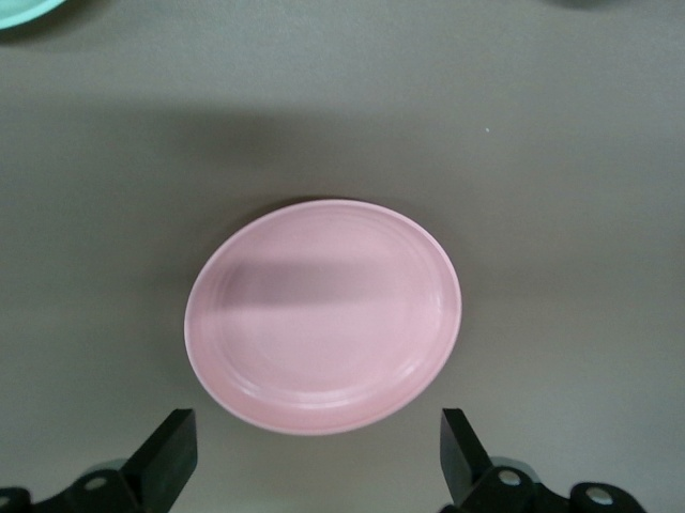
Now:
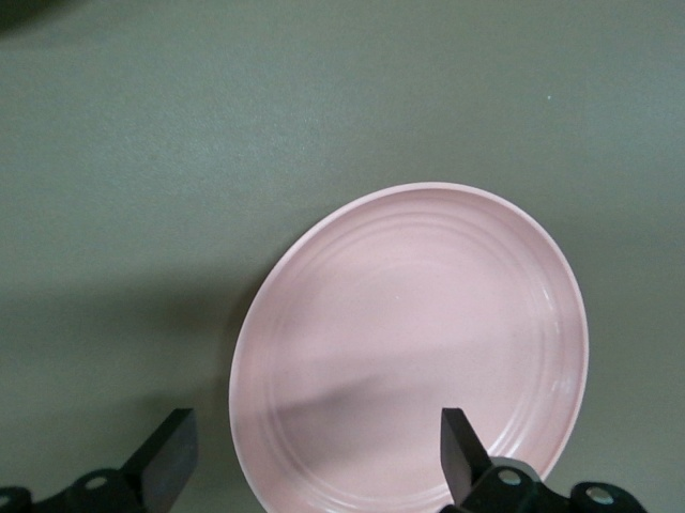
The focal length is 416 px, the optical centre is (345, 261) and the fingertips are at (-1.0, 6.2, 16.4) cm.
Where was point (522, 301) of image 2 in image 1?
[419, 298]
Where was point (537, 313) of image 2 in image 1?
[427, 310]
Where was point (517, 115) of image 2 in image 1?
[454, 142]
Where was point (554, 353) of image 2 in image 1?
[428, 340]
